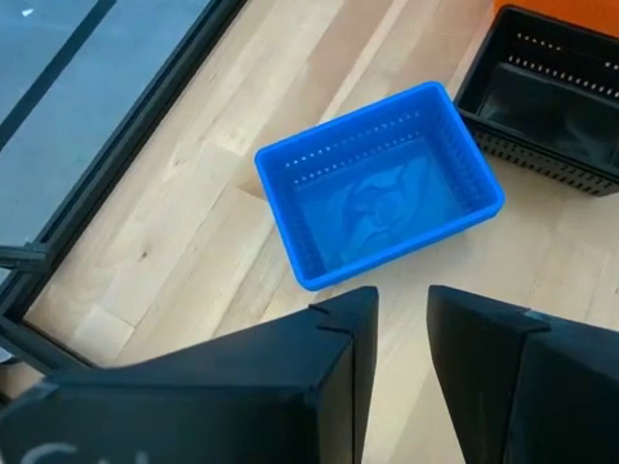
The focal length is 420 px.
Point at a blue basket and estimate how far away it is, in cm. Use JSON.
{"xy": [379, 182], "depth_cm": 37.1}
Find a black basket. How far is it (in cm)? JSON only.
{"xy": [571, 101], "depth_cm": 38.8}
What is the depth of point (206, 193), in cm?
39.2
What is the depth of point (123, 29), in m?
1.470
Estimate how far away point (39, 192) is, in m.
1.279
